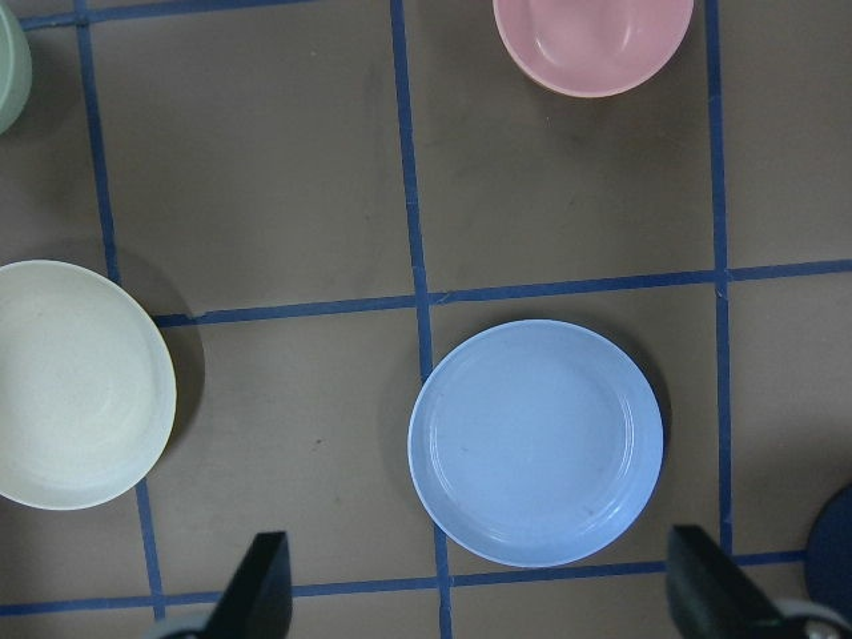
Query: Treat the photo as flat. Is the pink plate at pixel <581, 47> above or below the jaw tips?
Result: above
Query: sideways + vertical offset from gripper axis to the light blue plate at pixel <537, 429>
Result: right: 7.4 centimeters; down: 6.8 centimeters
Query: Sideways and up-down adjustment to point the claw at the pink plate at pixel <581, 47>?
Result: right: 10.0 centimeters; up: 22.5 centimeters
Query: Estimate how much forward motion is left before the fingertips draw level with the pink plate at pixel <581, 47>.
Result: 32.6 centimeters
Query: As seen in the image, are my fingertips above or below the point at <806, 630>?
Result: above
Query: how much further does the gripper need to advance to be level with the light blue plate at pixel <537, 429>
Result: 33.3 centimeters
